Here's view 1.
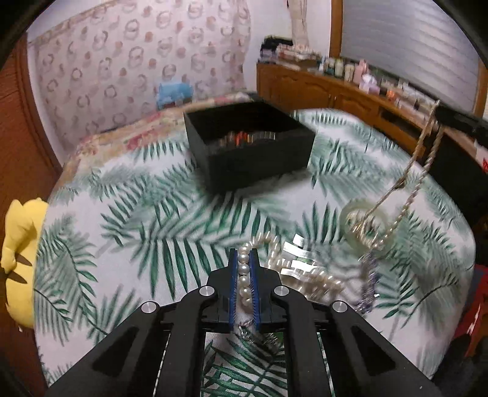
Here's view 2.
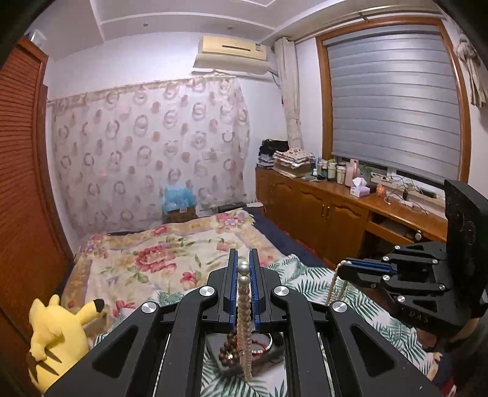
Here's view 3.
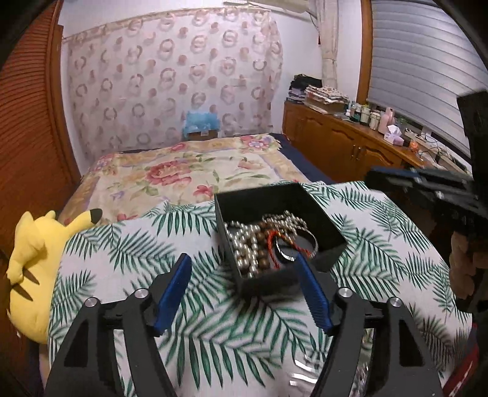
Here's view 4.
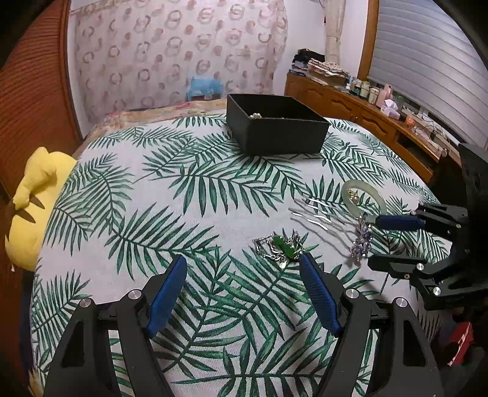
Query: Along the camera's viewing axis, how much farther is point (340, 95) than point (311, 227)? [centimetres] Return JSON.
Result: {"result_cm": 107}
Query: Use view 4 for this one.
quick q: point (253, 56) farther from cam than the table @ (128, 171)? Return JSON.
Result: {"result": true}
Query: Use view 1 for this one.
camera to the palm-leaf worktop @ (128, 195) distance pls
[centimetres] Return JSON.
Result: {"result_cm": 20}
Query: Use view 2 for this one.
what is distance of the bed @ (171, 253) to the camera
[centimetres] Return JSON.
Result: {"result_cm": 108}
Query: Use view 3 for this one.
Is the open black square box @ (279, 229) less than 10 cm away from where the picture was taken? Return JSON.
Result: {"result": false}
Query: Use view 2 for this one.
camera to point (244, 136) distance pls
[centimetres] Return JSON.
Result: {"result_cm": 213}
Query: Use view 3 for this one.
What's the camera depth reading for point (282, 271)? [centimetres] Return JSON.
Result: {"result_cm": 17}
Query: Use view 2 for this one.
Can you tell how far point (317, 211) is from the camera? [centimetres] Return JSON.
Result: {"result_cm": 156}
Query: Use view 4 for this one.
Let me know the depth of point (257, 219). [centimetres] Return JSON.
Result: {"result_cm": 18}
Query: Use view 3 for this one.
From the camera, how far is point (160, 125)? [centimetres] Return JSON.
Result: {"result_cm": 168}
